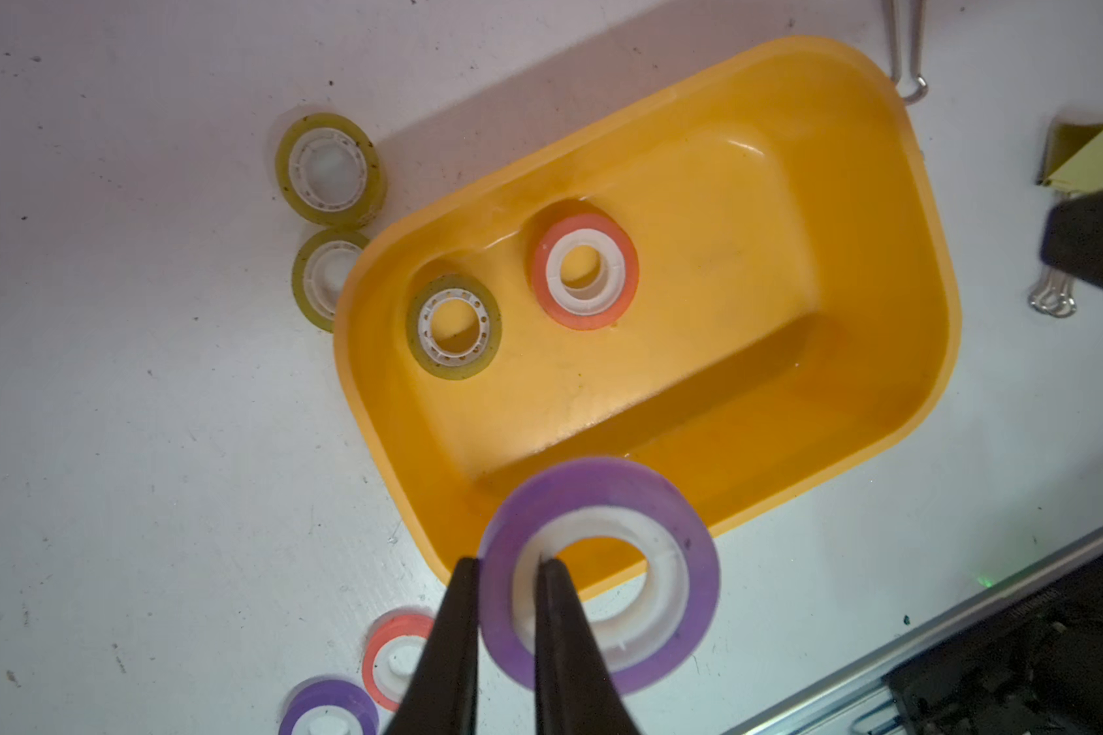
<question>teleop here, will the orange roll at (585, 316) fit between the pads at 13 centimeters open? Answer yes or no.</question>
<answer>Yes</answer>
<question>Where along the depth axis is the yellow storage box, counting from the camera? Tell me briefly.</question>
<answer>Maybe 24.6 centimeters.</answer>
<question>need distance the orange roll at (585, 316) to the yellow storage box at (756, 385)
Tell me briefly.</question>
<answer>Around 11.1 centimeters, point to point.</answer>
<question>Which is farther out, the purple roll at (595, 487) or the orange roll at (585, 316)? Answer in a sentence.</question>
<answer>I'd go with the orange roll.</answer>
